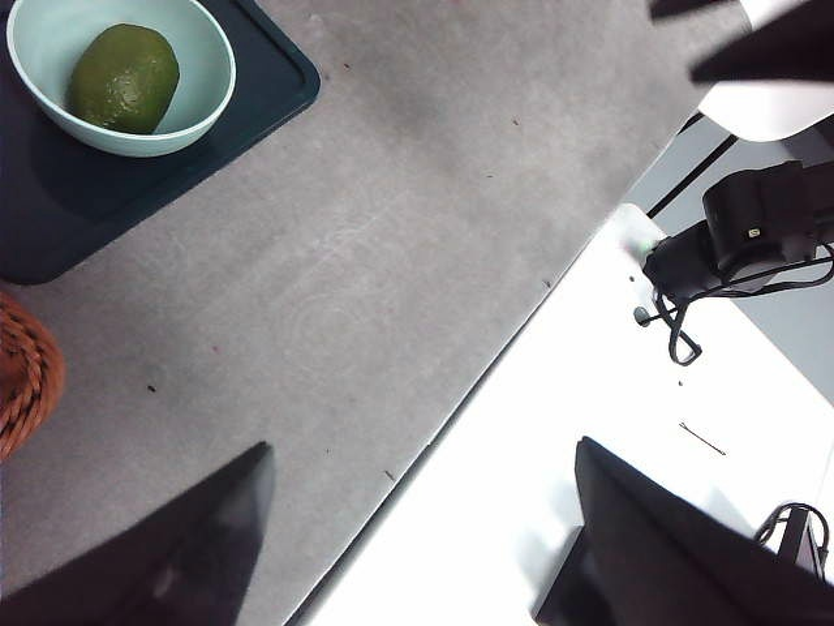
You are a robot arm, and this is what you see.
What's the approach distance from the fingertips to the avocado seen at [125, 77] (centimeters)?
approximately 27.6 cm

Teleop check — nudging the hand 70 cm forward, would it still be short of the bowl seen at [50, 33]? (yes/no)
no

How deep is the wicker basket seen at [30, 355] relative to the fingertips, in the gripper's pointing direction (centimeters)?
approximately 14.8 cm

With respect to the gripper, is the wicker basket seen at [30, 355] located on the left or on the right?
left

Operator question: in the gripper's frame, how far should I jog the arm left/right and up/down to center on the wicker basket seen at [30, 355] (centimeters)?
18.6 cm left, 4.4 cm down

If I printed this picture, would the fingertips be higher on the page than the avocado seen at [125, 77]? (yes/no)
no

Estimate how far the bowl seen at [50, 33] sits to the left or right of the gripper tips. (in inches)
8.9 in left

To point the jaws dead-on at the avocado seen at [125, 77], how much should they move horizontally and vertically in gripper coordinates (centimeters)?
18.0 cm left, 7.9 cm up

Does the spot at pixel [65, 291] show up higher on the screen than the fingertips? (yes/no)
yes

